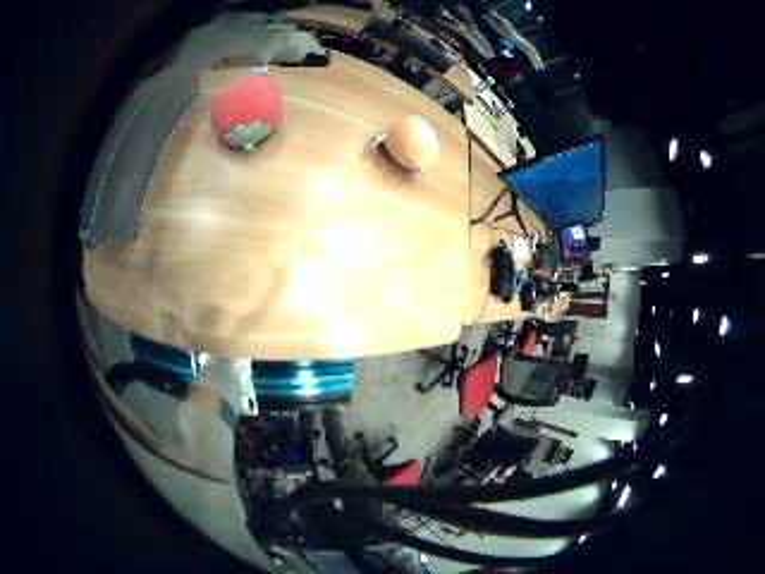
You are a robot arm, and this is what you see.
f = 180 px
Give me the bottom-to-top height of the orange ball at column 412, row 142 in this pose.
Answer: 10.1 centimetres
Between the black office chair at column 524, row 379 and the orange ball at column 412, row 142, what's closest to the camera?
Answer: The orange ball
